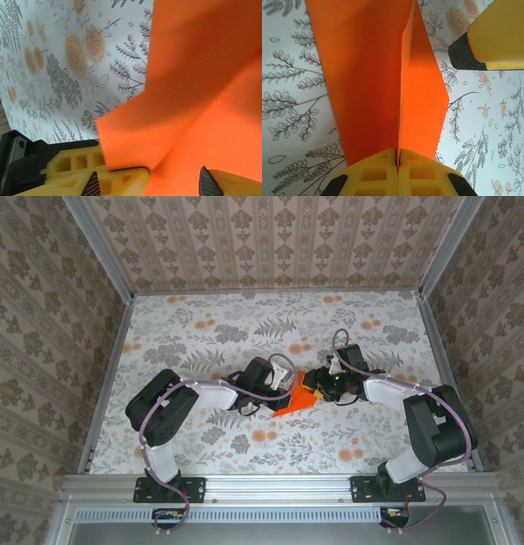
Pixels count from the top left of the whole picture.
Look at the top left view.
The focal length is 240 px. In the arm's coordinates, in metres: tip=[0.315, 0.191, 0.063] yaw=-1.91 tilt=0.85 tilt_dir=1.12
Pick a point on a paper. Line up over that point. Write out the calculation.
Paper: at (236, 85)
Spot straight below the gripper: (218, 136)
Error right in the picture ≈ 0.006 m
Error up in the picture ≈ 0.029 m
Picture right, in the arm's axes = (cos(yaw), sin(yaw)) = (cos(-1.91), sin(-1.91)) = (-0.333, -0.943)
Picture up, in the arm's axes = (-sin(yaw), cos(yaw)) = (0.943, -0.333)
Move = error right × picture right + error up × picture up = 0.006 × (-0.333, -0.943) + 0.029 × (0.943, -0.333) = (0.025, -0.015) m
New position = tip + move = (0.315, 0.191) + (0.025, -0.015) = (0.340, 0.176) m
Length of the move = √(0.025² + (-0.015)²) = 0.029 m
Lined up before the move (within 0.02 m)? 0.029 ≥ 0.02, so no
